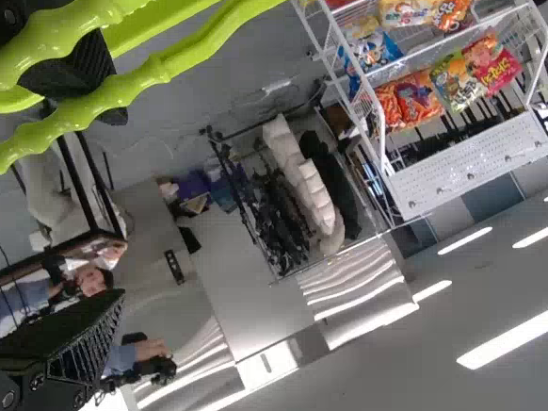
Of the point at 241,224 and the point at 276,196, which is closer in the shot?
the point at 276,196

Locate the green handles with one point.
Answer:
(190, 59)

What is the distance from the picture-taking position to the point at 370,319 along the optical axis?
3732 millimetres

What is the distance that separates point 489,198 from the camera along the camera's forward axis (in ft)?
28.46

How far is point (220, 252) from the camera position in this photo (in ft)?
16.41

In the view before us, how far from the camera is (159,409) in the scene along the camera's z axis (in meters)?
3.61

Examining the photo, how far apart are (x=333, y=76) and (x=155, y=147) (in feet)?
7.08

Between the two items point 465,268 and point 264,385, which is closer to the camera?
point 264,385

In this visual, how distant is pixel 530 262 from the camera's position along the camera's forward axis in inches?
180.00

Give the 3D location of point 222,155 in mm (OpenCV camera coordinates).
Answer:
(-452, -442, 3249)

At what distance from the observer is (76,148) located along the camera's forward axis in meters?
2.14

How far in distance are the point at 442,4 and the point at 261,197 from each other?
6.929ft

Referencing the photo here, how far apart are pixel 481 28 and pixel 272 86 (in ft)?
6.39

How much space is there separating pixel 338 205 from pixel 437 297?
2.48 meters

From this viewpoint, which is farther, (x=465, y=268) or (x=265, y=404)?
(x=465, y=268)

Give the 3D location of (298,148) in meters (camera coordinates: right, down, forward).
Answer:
(0.214, -0.514, 3.349)

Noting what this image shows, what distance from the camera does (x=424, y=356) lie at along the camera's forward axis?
3289mm

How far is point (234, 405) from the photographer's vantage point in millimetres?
3888
